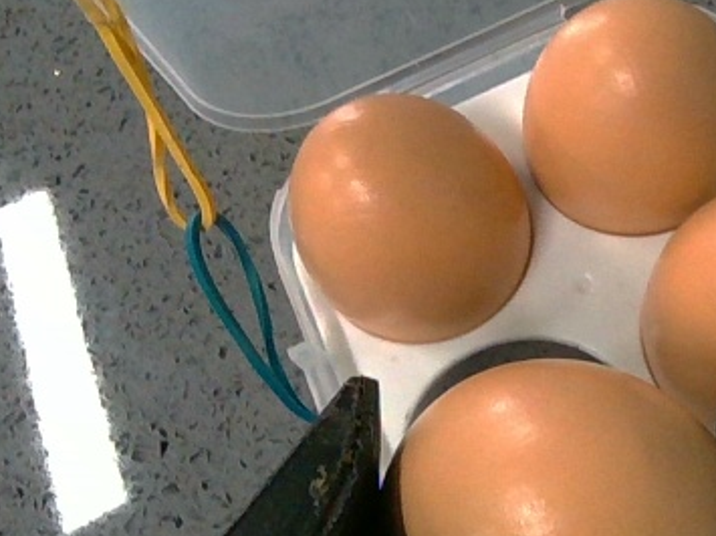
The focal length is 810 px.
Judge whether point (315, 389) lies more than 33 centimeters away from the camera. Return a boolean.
False
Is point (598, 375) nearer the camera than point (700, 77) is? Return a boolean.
True
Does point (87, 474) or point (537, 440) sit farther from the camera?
point (87, 474)
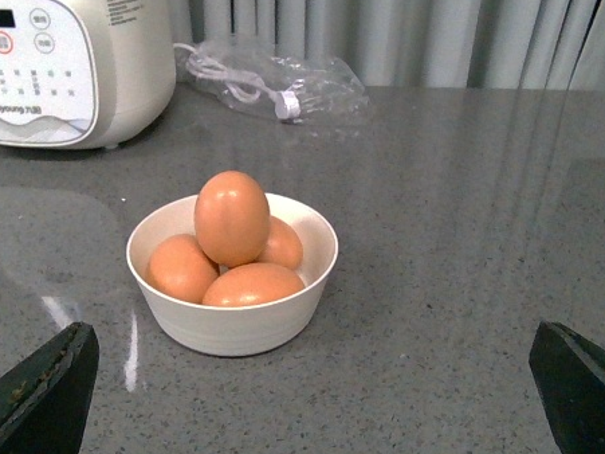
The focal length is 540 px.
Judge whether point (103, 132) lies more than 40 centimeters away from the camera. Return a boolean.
True
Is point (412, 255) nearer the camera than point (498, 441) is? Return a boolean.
False
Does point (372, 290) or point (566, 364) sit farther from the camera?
point (372, 290)
